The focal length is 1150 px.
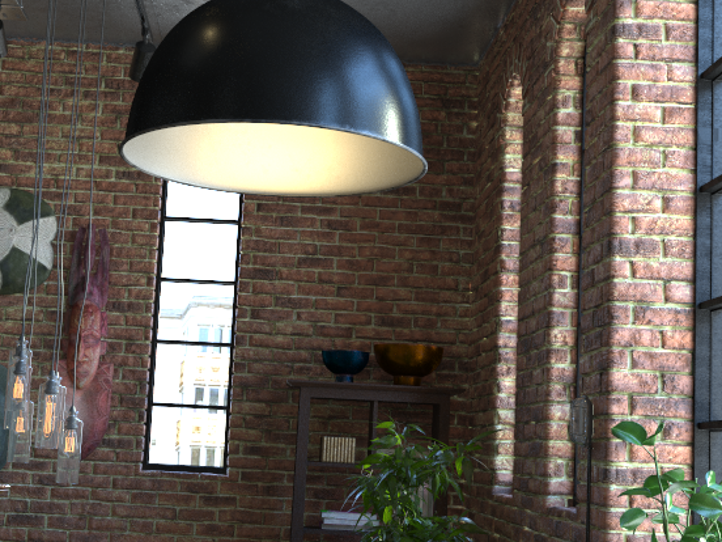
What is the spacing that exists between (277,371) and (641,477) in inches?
101

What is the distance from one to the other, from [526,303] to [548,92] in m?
0.80

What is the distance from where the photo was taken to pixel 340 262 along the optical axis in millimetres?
5683

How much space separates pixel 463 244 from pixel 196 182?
3.66 metres

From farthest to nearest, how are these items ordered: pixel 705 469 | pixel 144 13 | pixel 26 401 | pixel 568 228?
pixel 144 13
pixel 568 228
pixel 26 401
pixel 705 469

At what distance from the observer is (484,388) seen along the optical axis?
5.20m

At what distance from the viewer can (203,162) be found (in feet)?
7.18

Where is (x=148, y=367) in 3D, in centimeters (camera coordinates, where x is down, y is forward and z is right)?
(47, 555, -103)

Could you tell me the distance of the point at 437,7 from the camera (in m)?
5.14

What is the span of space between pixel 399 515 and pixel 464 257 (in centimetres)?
177

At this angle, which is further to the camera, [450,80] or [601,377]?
[450,80]

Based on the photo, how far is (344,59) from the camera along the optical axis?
180 centimetres

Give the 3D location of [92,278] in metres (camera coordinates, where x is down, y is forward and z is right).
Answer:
(0.03, 5.49, -1.29)

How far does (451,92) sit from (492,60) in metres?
0.40

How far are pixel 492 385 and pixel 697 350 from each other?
1.72 metres

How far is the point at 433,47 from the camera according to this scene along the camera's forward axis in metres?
5.66

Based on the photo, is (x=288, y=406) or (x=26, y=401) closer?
(x=26, y=401)

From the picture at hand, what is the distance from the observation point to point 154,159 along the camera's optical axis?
2.10 metres

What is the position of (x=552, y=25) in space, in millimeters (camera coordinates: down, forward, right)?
(-895, 4270, 694)

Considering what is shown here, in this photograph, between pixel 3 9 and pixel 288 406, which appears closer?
pixel 3 9

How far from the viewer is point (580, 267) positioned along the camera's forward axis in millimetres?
4109

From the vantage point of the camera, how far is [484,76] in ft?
18.6

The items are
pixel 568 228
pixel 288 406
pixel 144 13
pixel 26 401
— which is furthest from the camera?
pixel 288 406
